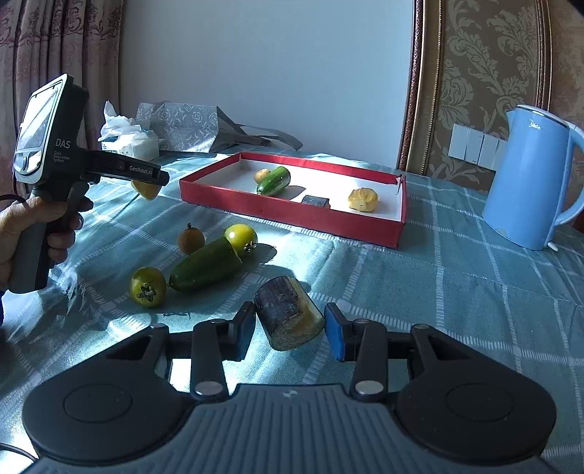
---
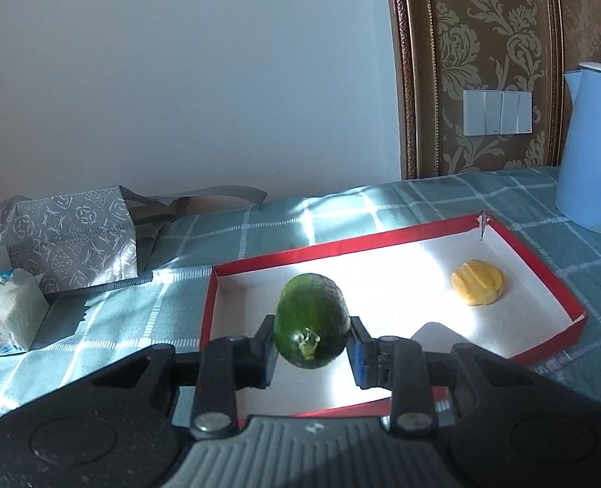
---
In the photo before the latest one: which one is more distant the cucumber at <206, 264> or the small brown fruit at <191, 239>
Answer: the small brown fruit
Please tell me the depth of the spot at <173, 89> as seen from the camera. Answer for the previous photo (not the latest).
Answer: Its depth is about 90.7 centimetres.
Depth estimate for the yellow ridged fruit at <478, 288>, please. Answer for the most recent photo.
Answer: 28.2 centimetres from the camera.
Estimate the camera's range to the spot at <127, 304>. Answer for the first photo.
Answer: Maybe 20.8 centimetres.
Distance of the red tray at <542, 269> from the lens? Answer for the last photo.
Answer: 26.7 centimetres, roughly.
